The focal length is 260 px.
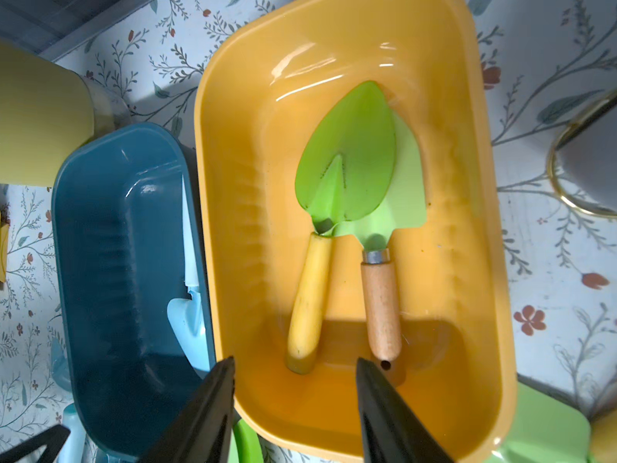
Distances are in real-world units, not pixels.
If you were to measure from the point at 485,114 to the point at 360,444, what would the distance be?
0.175 metres

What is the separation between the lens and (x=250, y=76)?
19.2cm

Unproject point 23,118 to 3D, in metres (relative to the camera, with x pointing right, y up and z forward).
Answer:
(-0.217, 0.080, 0.186)

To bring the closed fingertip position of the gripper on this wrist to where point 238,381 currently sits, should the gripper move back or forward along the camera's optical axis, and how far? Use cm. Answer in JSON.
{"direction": "forward", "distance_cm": 7.9}

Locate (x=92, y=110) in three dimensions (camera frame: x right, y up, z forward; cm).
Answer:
(-20.5, 10.7, 23.5)

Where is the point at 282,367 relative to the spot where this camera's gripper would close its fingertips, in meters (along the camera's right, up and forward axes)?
(-0.018, -0.051, 0.111)

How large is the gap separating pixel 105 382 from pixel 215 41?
0.324 metres

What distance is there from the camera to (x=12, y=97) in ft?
0.593

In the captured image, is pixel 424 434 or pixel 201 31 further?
pixel 201 31

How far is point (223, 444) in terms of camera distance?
0.233 ft

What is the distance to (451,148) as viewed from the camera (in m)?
0.167

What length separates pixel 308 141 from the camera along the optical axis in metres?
0.209

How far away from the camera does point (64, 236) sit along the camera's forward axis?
232 millimetres

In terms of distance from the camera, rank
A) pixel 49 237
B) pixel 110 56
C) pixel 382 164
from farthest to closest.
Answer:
1. pixel 49 237
2. pixel 110 56
3. pixel 382 164

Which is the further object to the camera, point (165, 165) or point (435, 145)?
point (165, 165)

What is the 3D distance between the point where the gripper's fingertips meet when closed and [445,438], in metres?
0.104

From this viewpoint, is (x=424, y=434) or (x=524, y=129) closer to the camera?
(x=424, y=434)

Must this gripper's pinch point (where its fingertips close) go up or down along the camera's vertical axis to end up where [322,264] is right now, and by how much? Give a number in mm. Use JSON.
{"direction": "up", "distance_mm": 27}

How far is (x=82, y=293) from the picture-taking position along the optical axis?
0.784 feet

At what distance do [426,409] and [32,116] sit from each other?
0.342m

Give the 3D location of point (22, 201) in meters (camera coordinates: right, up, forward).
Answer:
(-0.409, 0.040, 0.352)

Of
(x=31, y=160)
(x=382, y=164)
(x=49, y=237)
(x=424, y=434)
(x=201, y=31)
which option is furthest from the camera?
(x=49, y=237)

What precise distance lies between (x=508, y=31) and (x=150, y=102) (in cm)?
31.7

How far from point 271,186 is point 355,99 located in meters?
0.092

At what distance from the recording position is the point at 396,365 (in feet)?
0.593

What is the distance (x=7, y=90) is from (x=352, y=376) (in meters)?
0.323

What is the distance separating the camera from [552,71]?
0.542 ft
